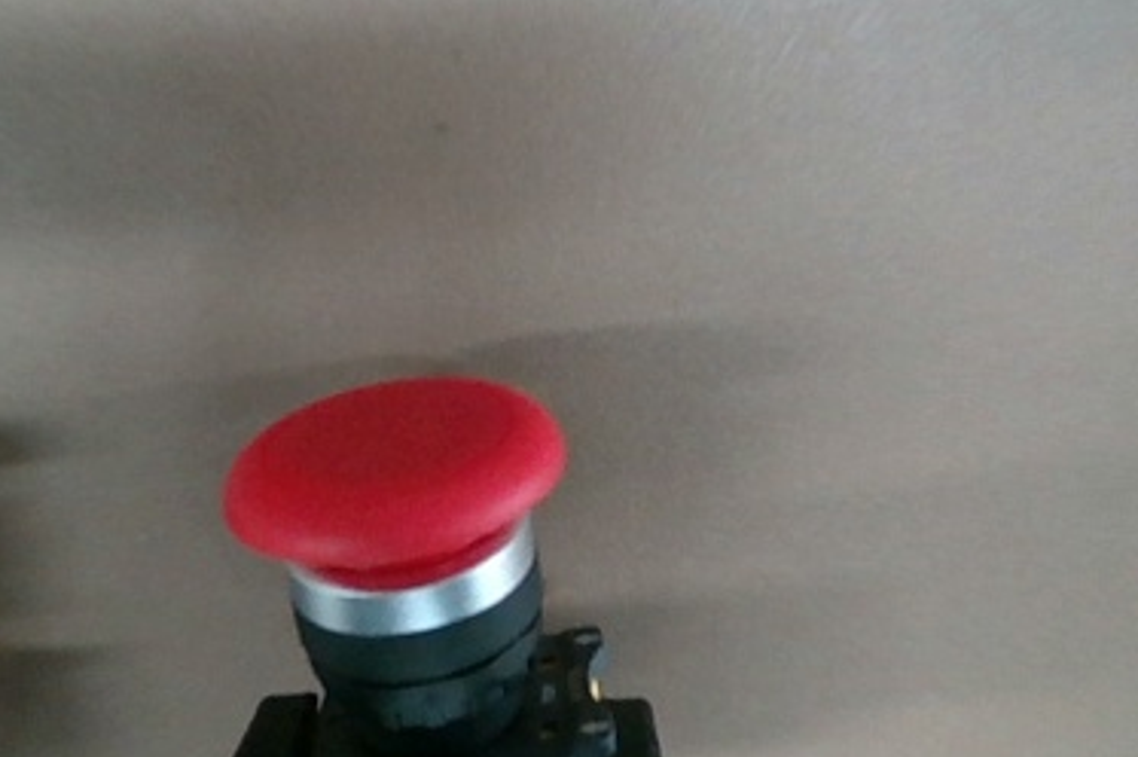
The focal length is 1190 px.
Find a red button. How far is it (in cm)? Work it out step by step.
Location: (392, 483)
Edge pixels: (227, 519), (562, 452)
Size in the image = sqrt((562 - 227)^2 + (519 - 452)^2) = 342 px
Physical size ≈ 3.9 cm
Depth = focal length * physical size / size in the image = 1190 * 3.9 / 342 = 13.6 cm
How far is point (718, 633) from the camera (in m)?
0.185
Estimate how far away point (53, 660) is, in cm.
18.3
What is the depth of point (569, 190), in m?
0.165
